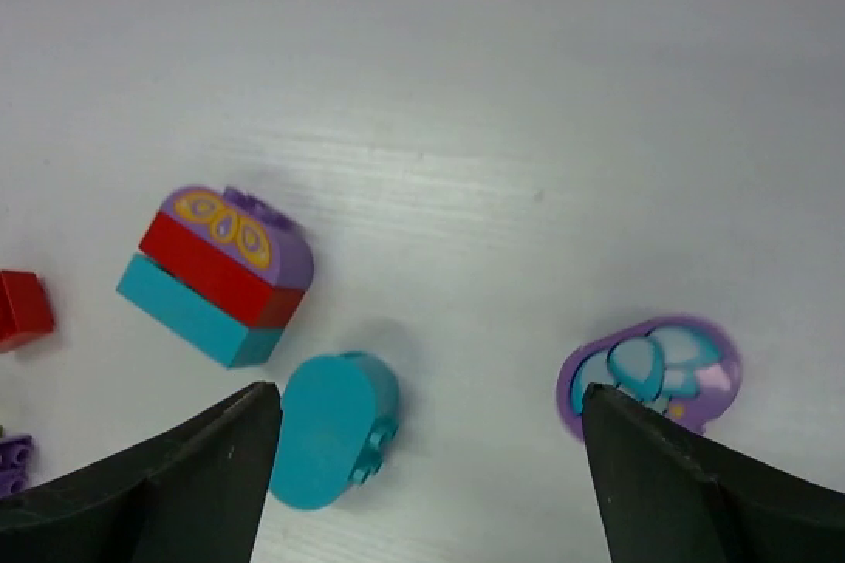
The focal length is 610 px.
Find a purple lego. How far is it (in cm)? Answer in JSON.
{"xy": [236, 221], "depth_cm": 24.5}
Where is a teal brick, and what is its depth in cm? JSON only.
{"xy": [205, 325], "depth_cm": 24.7}
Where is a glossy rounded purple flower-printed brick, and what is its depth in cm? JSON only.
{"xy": [675, 361], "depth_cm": 20.5}
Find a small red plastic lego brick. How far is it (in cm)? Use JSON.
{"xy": [5, 310], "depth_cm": 28.1}
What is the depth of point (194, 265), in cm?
24.8
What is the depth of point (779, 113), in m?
0.230
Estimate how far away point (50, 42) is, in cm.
30.6
